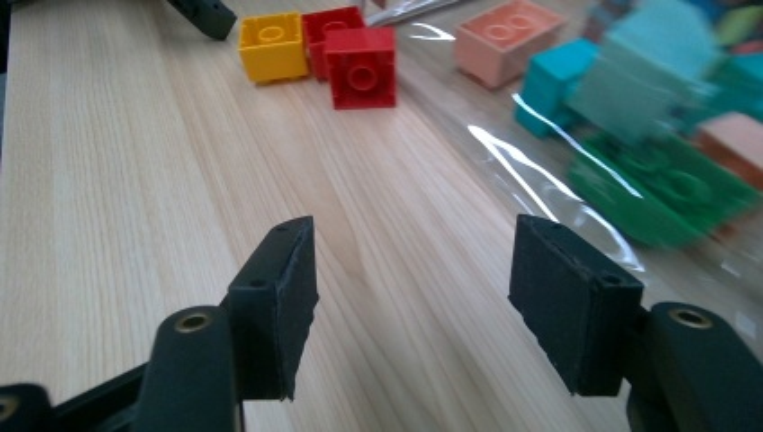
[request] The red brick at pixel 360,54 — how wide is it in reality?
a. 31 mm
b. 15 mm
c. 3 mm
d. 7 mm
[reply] a
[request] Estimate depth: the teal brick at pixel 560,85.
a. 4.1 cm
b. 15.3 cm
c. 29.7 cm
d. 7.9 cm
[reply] b
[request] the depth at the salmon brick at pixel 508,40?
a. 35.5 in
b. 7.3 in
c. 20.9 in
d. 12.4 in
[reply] b
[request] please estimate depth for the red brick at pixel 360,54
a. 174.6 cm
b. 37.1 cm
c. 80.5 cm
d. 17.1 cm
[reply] d
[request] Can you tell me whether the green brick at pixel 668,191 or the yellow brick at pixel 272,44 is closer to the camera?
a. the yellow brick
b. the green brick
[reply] b
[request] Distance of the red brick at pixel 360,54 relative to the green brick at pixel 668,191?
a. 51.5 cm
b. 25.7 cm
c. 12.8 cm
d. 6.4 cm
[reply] c
